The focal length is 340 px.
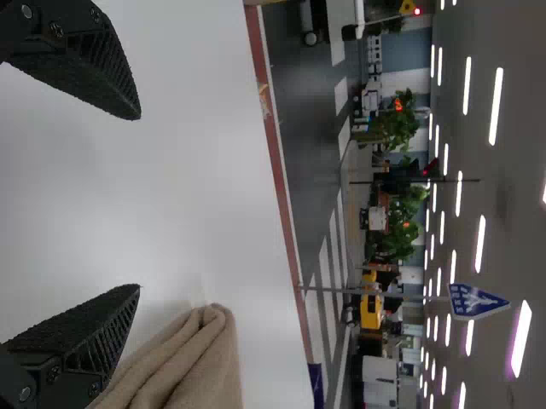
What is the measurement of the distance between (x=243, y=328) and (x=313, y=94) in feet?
14.815

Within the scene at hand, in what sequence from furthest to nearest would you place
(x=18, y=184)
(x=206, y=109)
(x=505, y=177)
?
1. (x=505, y=177)
2. (x=206, y=109)
3. (x=18, y=184)

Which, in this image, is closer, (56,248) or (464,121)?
(56,248)

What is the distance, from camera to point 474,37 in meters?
6.802

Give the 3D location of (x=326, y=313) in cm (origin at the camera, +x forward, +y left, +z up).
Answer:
(529.8, -85.3, -179.0)

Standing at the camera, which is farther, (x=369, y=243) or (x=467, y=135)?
(x=369, y=243)

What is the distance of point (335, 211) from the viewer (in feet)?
20.230

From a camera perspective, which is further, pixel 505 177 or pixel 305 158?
pixel 505 177

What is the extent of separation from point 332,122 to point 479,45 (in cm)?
342.2

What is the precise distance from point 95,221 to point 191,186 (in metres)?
0.134

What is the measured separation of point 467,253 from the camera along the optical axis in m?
7.527

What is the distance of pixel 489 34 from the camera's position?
5.877m

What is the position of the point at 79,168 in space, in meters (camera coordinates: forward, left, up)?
(0.242, 0.140, 0.024)

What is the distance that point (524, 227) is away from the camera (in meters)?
4.454

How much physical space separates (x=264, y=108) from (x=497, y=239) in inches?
208.82

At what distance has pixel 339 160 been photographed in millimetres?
6822

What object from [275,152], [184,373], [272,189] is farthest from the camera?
[275,152]

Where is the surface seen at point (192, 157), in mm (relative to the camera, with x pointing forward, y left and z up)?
(379, 90, 50)

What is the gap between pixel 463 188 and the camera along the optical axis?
7742 mm

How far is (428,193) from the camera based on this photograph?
473.58 inches

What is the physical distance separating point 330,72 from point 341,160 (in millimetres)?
1818

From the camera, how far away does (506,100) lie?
5.092m

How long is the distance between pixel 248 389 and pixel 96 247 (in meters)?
0.378
